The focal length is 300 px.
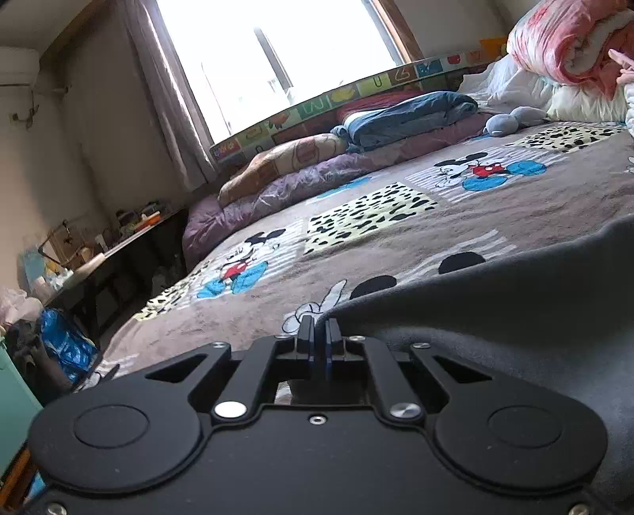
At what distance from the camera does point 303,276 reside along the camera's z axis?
0.47 m

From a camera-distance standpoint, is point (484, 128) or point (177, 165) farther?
point (177, 165)

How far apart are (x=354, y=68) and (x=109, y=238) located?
1.71m

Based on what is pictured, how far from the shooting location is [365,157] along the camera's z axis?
1045mm

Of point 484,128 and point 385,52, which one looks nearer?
point 484,128

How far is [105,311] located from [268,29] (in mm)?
1907

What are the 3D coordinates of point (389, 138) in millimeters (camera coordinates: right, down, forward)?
(266, -447, 1035)

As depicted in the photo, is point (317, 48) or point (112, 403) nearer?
point (112, 403)

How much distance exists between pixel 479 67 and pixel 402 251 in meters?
1.58

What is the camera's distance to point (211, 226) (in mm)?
1195

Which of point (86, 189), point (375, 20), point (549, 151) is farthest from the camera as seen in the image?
point (86, 189)

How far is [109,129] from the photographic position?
1.40 m

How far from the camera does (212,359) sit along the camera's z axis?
0.270 feet

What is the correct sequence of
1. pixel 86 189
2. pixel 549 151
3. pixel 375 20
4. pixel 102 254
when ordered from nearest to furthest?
pixel 549 151 < pixel 102 254 < pixel 375 20 < pixel 86 189

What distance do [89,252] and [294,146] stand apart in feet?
4.05

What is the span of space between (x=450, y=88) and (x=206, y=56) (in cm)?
139.9

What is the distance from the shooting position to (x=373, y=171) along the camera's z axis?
1021mm

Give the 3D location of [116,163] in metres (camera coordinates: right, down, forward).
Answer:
(-1.285, -0.590, 1.498)

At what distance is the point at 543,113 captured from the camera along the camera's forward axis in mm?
713

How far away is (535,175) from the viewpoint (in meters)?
0.41

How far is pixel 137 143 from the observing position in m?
1.43

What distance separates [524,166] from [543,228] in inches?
11.31

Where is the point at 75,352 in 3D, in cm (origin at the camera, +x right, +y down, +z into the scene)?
(-89.0, 35.2, 76.9)
